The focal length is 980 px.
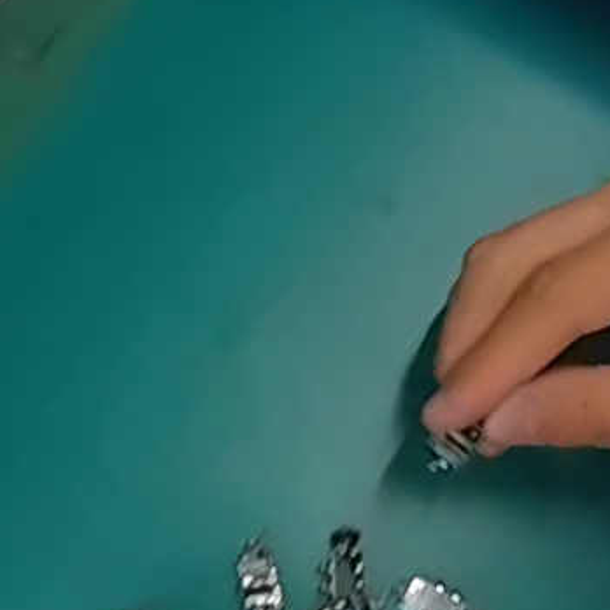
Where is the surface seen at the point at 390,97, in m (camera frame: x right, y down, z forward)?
(0.034, -0.084, 0.391)

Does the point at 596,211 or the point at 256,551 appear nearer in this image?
the point at 596,211

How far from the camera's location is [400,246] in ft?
1.302

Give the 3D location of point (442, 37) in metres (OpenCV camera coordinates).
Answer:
(0.054, -0.106, 0.382)

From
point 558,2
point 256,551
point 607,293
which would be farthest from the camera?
point 558,2

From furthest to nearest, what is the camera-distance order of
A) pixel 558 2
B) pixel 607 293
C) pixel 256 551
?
1. pixel 558 2
2. pixel 256 551
3. pixel 607 293

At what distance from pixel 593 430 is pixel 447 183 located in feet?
0.538

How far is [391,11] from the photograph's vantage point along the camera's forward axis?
382 mm

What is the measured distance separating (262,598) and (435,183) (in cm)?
18.9

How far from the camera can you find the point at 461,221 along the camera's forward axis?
15.59 inches

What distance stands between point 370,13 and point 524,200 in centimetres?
9.7

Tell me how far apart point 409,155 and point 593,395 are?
0.168 metres

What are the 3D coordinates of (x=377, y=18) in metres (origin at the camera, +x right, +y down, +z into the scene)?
(0.029, -0.114, 0.383)

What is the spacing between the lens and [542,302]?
0.251 m

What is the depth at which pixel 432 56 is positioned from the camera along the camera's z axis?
1.263 ft

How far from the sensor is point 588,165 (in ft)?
1.252

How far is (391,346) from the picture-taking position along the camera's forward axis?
1.293 feet

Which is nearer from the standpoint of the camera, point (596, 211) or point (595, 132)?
point (596, 211)

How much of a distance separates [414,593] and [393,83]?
7.97 inches

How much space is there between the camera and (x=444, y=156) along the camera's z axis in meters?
0.394

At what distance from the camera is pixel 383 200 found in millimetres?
396

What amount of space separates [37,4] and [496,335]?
0.237 m

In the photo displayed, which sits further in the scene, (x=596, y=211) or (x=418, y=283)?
(x=418, y=283)
